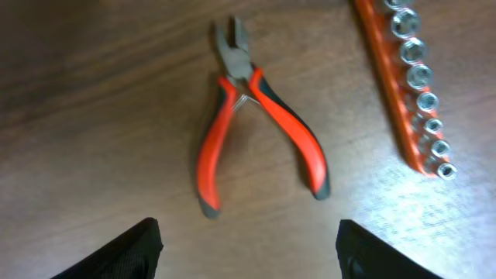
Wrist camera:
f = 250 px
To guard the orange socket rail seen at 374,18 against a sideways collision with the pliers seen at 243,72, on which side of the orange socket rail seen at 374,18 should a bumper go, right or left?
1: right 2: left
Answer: 2
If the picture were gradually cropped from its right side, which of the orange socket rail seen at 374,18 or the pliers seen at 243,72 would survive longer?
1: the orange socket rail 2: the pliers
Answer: 2
